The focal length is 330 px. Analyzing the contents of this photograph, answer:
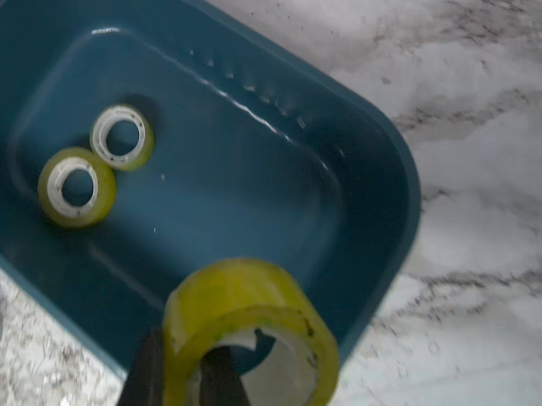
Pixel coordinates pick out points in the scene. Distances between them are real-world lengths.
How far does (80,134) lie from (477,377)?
0.283 meters

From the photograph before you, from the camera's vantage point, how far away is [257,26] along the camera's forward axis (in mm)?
238

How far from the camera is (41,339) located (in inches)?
8.12

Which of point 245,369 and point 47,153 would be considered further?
point 47,153

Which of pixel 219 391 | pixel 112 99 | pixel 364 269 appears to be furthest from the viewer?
pixel 112 99

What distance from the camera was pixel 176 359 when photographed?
0.259ft

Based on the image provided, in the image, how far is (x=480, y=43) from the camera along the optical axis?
0.843 ft

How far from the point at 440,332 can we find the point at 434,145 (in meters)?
0.106

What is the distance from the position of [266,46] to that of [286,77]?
0.020m

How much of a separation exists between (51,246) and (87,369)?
81 mm

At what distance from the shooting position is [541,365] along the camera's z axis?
24.7cm

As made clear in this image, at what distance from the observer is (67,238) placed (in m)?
0.203

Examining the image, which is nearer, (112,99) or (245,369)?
(245,369)

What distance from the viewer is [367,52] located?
24.7cm

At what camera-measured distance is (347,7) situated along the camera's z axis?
247 millimetres

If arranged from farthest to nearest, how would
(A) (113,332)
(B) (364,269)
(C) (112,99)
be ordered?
(C) (112,99) → (B) (364,269) → (A) (113,332)

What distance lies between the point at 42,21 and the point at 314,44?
18.5cm

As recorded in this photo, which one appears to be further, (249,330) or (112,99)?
(112,99)

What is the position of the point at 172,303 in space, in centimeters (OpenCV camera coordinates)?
(-2.7, 2.5, 9.1)

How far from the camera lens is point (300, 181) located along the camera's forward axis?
22.9 cm

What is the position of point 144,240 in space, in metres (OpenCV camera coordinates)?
(-0.085, 0.024, 0.215)

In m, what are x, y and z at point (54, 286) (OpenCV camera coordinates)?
(-0.113, 0.042, 0.159)

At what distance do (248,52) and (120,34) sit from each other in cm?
11.2
